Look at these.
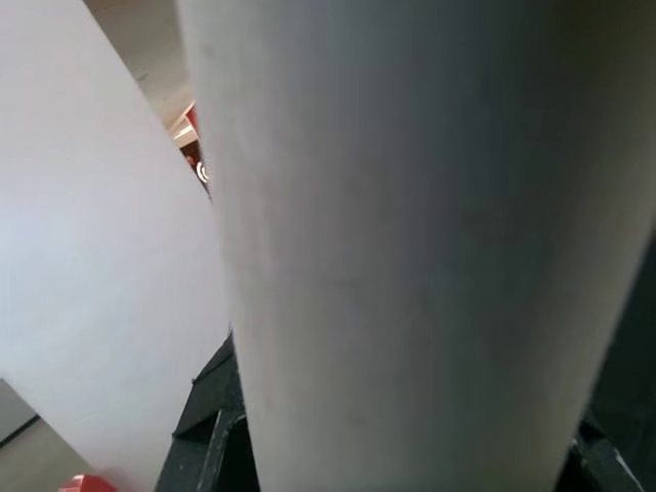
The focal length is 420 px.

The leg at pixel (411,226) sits 4.3 cm from the camera.
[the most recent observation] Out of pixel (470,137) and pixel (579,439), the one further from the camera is pixel (579,439).
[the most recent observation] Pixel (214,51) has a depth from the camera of 4.6 cm.
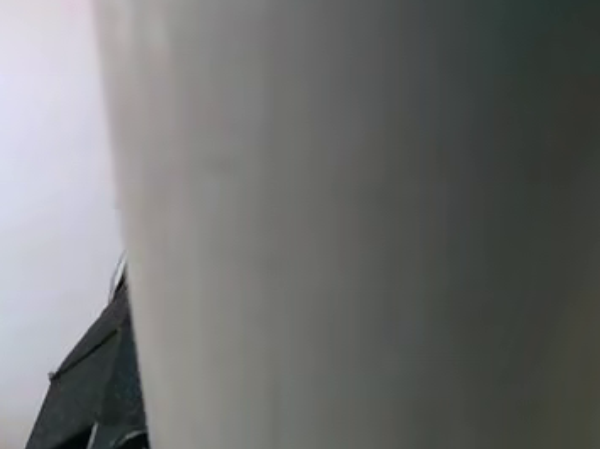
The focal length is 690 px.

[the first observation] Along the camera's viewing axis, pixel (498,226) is 4.3 cm out.
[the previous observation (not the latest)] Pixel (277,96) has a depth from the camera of 4.3 cm.
